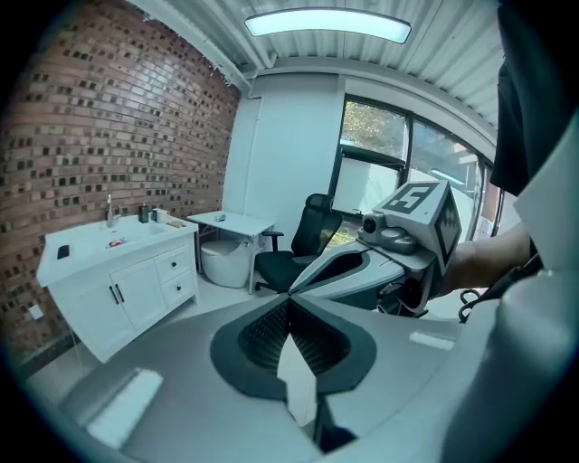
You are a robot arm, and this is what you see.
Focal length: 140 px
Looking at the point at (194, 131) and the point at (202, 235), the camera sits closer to the point at (194, 131).
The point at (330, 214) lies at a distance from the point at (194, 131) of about five feet.
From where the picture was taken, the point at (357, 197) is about six feet away.
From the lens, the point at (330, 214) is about four feet away.
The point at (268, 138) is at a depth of five feet.
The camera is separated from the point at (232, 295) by four feet.
